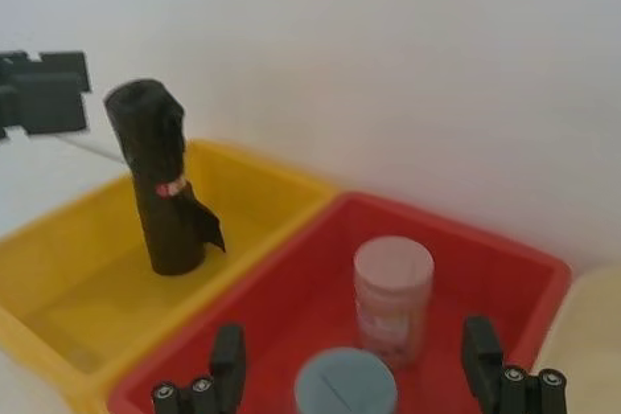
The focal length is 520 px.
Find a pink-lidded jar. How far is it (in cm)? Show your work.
Pixel: (393, 266)
Opposite edges: (393, 236), (393, 367)
Apparent span = 367 - 236 = 131 px
Actual span: about 8.9 cm
Depth = focal length * actual span / apparent span = 520 * 8.9 / 131 = 35.3 cm
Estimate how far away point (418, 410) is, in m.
0.329
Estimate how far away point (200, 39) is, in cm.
46.0
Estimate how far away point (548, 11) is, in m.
0.300
